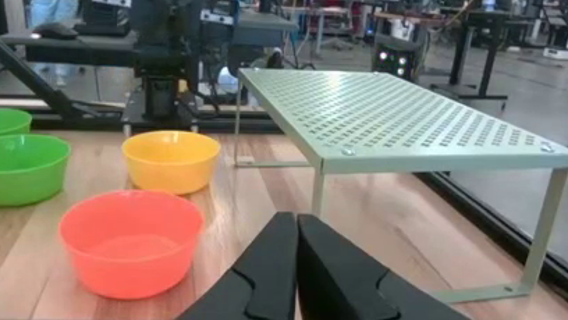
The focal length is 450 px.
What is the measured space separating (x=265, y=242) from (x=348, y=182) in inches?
21.17

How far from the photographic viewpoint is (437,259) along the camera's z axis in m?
0.459

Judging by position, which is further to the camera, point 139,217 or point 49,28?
point 49,28

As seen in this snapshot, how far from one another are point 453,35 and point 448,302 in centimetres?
472.8

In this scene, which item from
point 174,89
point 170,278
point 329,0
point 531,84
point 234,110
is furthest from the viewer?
point 531,84

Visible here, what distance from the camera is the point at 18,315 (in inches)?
12.72

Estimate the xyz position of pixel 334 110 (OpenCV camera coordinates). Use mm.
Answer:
(47, -47, 432)

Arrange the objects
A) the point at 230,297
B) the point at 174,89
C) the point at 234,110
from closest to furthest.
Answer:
the point at 230,297, the point at 174,89, the point at 234,110

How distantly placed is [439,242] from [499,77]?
513.8cm

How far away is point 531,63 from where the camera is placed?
5002 mm

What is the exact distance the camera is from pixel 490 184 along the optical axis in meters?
2.828

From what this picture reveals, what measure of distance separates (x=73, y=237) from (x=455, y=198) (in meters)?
0.448

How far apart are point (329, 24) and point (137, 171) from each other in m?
4.144

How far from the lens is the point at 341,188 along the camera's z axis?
0.600m

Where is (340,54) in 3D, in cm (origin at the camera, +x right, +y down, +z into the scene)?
(50.4, -95.5, 414.3)

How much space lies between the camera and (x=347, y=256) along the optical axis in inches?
3.20

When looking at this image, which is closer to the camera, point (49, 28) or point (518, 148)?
point (518, 148)

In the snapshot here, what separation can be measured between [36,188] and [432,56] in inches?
183.97

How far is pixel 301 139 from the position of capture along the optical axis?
1.146 ft

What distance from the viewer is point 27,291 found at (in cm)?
34.8

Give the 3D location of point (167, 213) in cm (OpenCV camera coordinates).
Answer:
(-11.1, 5.1, 42.5)

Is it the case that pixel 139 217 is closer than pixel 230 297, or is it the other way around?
pixel 230 297

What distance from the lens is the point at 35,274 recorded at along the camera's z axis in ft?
1.211
